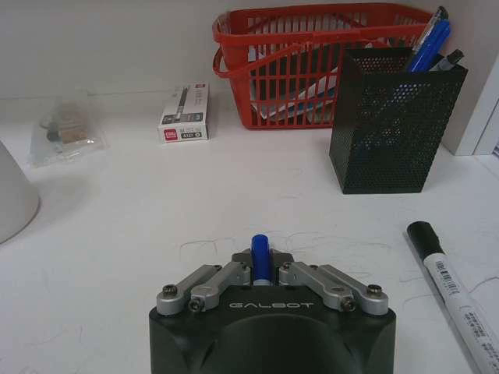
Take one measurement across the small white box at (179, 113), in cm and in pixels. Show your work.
True size ~ 5.9 cm
Opposite edges: (162, 113), (207, 113)
Size in pixels = 207 - 162 = 45 px
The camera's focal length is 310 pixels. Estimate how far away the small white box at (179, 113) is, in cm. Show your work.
Depth = focal length * true size / size in pixels = 310 * 5.9 / 45 = 40.6 cm
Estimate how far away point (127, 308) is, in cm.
20.0
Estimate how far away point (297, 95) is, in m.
0.347
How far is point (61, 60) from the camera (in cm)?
49.4
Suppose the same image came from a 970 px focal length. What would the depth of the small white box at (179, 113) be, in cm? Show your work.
Depth = focal length * true size / size in pixels = 970 * 5.9 / 45 = 127.2 cm
